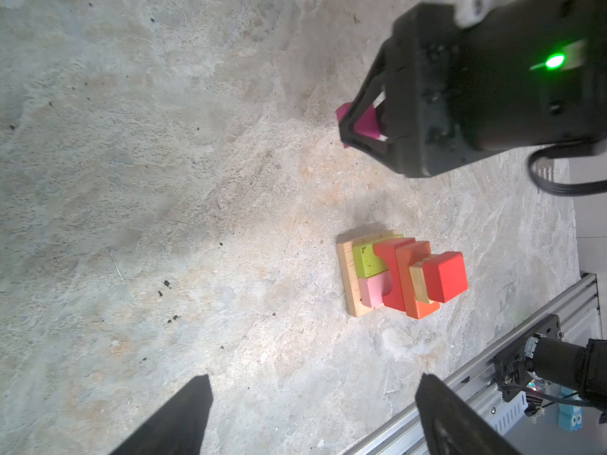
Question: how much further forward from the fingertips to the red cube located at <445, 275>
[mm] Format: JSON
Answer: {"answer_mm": 100}

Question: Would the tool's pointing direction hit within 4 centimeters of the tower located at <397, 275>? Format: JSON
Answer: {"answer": false}

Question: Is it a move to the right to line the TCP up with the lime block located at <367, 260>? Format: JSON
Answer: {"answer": true}

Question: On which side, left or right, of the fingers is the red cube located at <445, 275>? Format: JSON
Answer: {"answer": "right"}

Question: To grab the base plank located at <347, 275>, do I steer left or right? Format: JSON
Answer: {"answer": "right"}

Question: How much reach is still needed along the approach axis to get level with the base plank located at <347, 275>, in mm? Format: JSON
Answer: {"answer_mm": 160}

